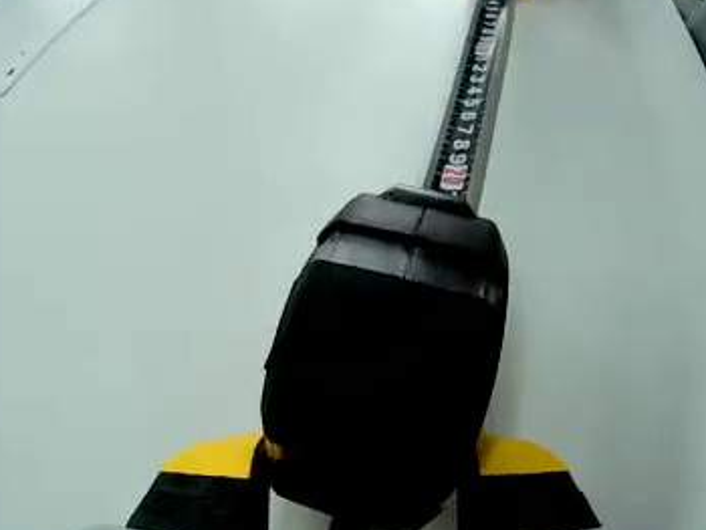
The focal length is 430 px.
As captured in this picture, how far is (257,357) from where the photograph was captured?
162 millimetres

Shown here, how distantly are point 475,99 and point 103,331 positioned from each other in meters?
0.21

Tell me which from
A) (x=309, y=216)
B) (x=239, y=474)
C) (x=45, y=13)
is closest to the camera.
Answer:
(x=239, y=474)

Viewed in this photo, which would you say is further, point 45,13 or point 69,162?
point 45,13

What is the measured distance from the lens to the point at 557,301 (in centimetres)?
16.2

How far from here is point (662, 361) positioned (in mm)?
145

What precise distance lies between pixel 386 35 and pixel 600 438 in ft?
0.84

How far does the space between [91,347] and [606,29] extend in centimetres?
39.0

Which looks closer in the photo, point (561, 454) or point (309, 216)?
point (561, 454)

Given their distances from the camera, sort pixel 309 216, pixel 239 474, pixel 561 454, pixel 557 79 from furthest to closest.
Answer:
pixel 557 79
pixel 309 216
pixel 561 454
pixel 239 474

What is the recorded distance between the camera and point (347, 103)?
219 millimetres

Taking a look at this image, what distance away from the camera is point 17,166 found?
22.9 cm

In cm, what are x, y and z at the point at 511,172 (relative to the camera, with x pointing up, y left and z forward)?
(4.4, -7.6, 19.2)

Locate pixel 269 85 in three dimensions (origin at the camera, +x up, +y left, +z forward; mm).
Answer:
(105, 50, 232)

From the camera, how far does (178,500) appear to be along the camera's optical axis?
7.6 centimetres

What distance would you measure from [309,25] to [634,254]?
0.25 meters

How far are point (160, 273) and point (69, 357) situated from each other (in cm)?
6.3

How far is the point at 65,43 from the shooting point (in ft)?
0.98

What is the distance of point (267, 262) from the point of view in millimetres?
180

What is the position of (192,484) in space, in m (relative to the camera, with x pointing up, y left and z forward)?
(-0.049, 0.036, 0.082)

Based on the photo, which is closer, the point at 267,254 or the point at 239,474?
the point at 239,474

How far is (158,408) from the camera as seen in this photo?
0.15m

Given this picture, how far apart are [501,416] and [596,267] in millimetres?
79
